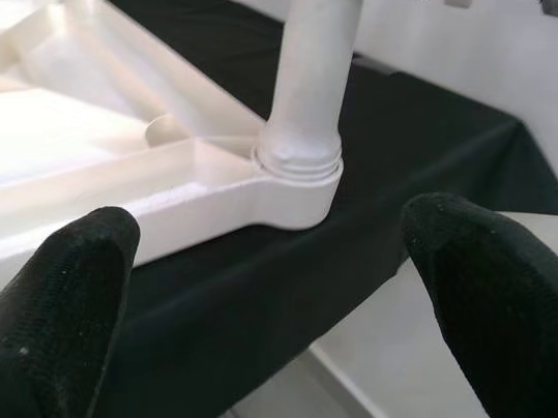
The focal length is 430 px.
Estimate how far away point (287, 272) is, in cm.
25.5
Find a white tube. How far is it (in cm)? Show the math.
Pixel: (298, 148)
Edges: (280, 57), (348, 68)
Span in the image = sqrt((348 - 280)^2 + (68 - 57)^2) = 69 px
Actual span: about 3.7 cm
Depth = focal length * actual span / span in the image = 430 * 3.7 / 69 = 23.1 cm
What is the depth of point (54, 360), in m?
0.060
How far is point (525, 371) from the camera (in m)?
0.062
